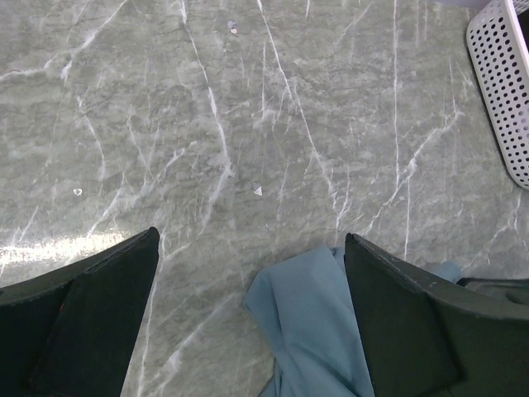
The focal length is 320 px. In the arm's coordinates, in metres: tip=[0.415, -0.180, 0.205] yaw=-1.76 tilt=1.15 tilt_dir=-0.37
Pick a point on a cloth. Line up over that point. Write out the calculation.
Cloth: pixel (298, 302)
Where the gripper would land: (187, 259)
Offset right in the image ~ 0.095 m
Offset up in the image ~ -0.038 m
Image right, in the arm's axes = (cos(yaw), sin(yaw)) = (cos(-1.76), sin(-1.76)) = (-0.188, -0.982)
Image up, in the arm's axes = (-sin(yaw), cos(yaw)) = (0.982, -0.188)
Move = offset right * image right + offset up * image up = 0.095 * (-0.188, -0.982) + (-0.038) * (0.982, -0.188) = (-0.055, -0.086) m
Goal = tip + move = (0.415, -0.180) + (-0.055, -0.086) = (0.360, -0.266) m
Length of the move = sqrt((-0.055)**2 + (-0.086)**2) = 0.102 m
Lined up before the move (within 0.02 m)? 0.102 >= 0.02, so no
